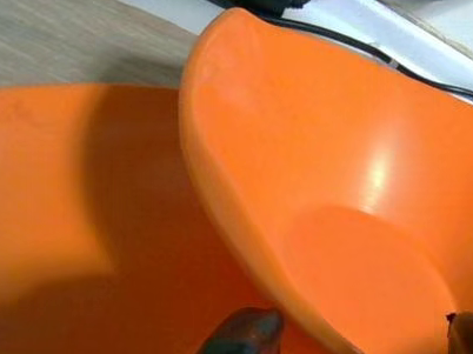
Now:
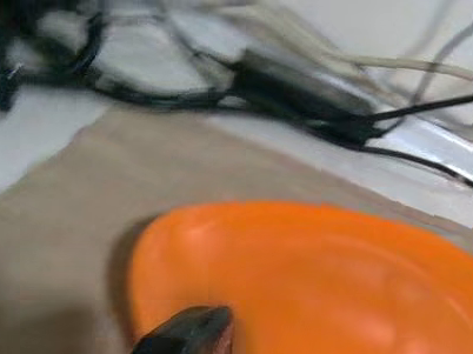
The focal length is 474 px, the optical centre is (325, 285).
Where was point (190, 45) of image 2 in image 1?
out of view
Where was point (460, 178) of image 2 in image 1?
[392, 63]
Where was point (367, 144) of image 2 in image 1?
[285, 15]
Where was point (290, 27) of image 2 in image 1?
out of view
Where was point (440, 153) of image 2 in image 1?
[369, 31]
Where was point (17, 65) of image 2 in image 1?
out of view
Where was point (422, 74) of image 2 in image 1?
out of view
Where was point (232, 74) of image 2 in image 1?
out of view
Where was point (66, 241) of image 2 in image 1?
out of view
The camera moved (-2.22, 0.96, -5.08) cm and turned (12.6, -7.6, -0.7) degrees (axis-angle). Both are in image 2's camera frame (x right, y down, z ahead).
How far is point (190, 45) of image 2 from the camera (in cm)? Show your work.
Same point in image 1: out of view, so can't triangulate
Depth by eye ≈ 42.7 cm
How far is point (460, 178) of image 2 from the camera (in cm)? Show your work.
Same point in image 1: (392, 63)
Lens distortion: small
With the camera's turn undone = (392, 63) rotated by (-12.6, 7.6, 0.7) degrees = (452, 177)
Disparity in x = 452 - 460 = -8 px, too small to triangulate
Depth by eye ≈ 48.9 cm
